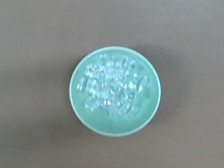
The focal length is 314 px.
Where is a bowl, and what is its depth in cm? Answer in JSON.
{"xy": [114, 91], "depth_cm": 49.2}
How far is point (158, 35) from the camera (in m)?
0.504
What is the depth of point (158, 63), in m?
0.511
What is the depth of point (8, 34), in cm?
49.4
